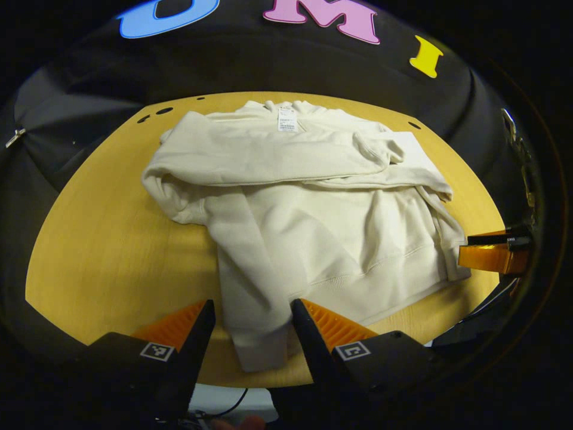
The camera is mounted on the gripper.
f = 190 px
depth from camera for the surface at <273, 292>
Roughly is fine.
0.13 m

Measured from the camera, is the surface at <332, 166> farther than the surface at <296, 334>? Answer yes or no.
yes

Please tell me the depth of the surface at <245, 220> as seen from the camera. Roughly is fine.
0.17 m

